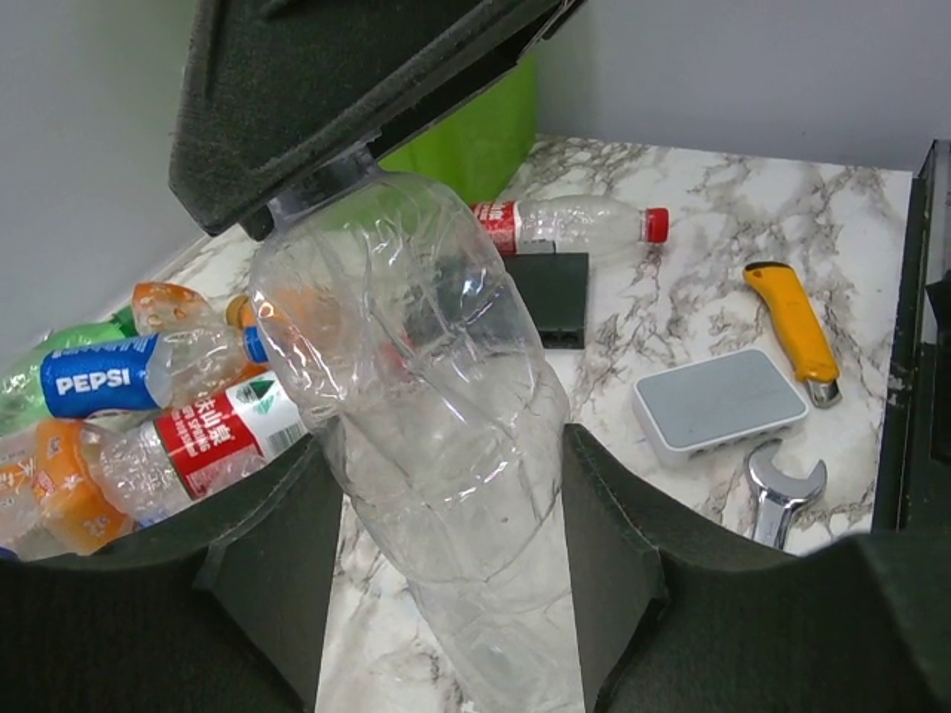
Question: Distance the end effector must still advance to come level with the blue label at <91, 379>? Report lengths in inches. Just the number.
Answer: 7.4

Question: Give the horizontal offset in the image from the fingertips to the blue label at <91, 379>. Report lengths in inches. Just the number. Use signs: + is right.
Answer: -11.2

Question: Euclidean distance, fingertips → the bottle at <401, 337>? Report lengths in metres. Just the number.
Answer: 0.034

